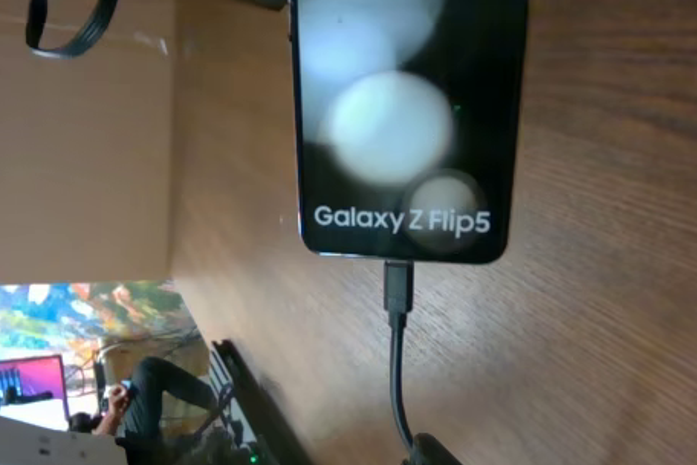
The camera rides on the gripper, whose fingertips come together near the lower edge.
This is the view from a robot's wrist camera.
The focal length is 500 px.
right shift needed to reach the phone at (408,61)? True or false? True
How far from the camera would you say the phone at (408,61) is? Approximately 151 millimeters
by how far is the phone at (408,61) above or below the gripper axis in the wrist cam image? Up: 67 millimeters
